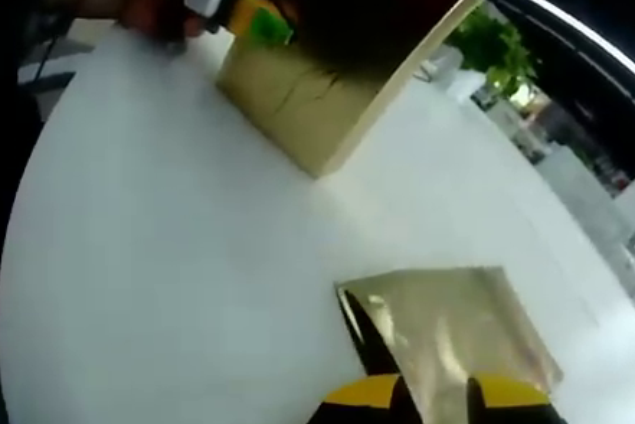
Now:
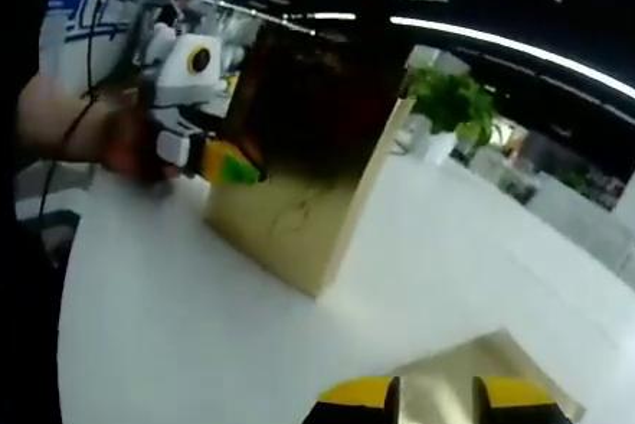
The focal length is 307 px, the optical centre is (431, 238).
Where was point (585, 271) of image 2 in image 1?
[577, 244]
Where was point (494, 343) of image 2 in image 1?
[489, 278]
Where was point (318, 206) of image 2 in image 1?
[346, 80]
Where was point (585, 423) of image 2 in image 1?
[562, 386]
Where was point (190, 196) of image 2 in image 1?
[205, 61]
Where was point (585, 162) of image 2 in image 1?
[597, 147]
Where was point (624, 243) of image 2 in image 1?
[616, 233]
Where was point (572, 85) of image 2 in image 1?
[607, 71]
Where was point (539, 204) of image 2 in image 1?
[546, 170]
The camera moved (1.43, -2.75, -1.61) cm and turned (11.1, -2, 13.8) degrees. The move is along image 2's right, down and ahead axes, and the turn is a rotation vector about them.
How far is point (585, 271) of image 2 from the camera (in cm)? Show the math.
In image 1: (577, 244)
Lens distortion: too large to triangulate
Depth ≈ 73.2 cm
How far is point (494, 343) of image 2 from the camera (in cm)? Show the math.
In image 1: (489, 278)
Lens distortion: too large to triangulate
Depth ≈ 27.7 cm
